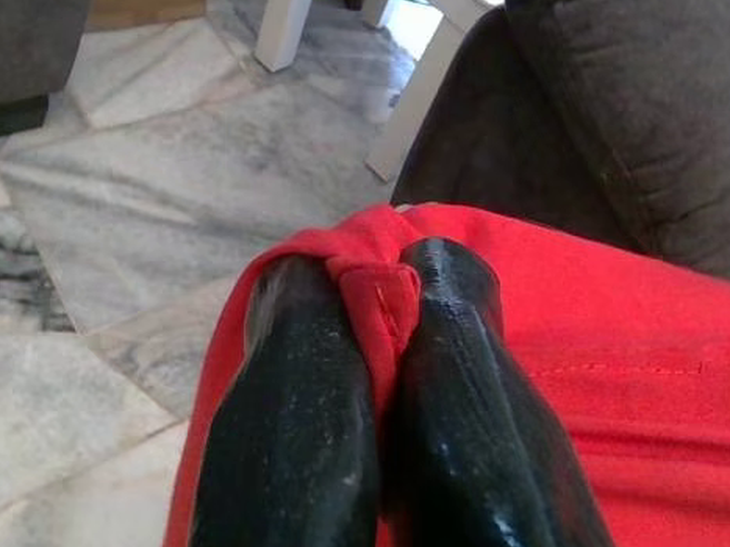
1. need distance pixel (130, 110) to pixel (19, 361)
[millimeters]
About 404 millimeters.
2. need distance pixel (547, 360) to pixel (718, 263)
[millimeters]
About 388 millimeters.
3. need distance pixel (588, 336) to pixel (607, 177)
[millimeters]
About 351 millimeters.
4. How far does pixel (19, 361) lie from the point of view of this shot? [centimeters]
Roughly 67 centimeters.
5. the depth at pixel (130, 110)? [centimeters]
Around 90 centimeters.
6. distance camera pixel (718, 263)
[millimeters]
The depth is 437 millimeters.
